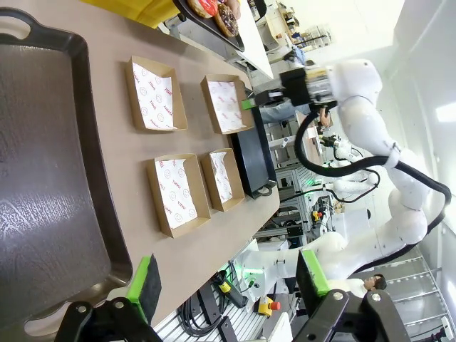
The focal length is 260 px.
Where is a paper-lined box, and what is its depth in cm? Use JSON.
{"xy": [224, 92], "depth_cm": 61.9}
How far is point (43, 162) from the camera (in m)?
0.271
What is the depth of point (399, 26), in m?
2.437
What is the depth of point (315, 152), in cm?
257.7
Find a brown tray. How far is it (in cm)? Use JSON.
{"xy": [64, 253], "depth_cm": 27.2}
